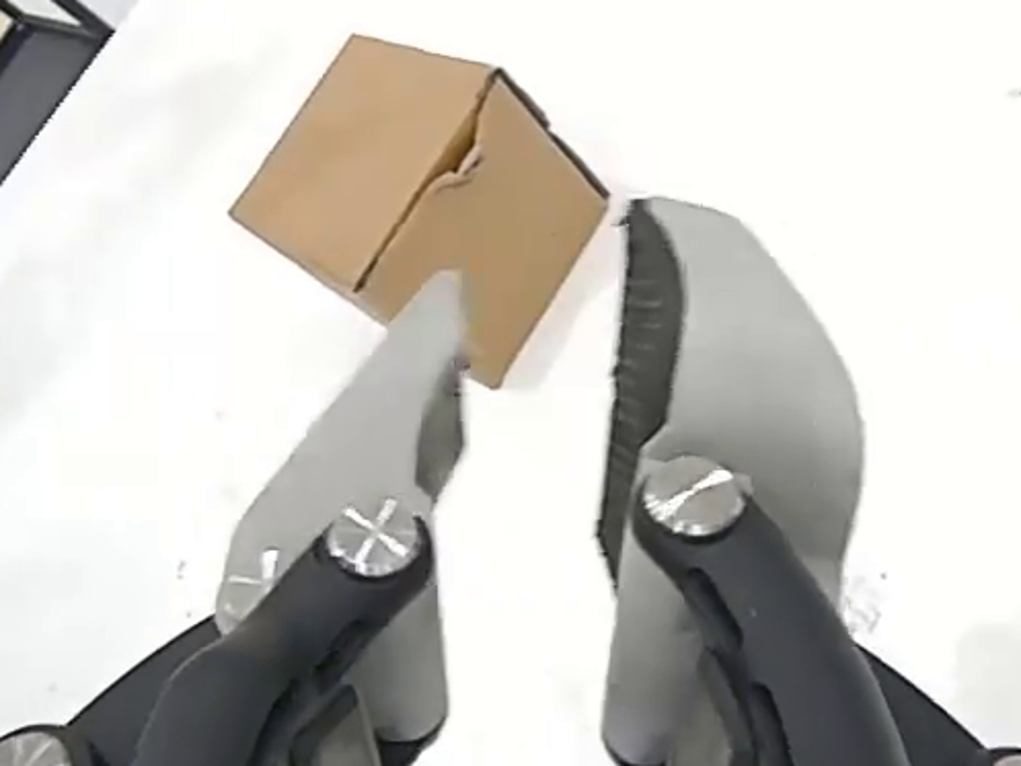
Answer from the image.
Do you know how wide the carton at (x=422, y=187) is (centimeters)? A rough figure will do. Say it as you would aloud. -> Eleven centimetres
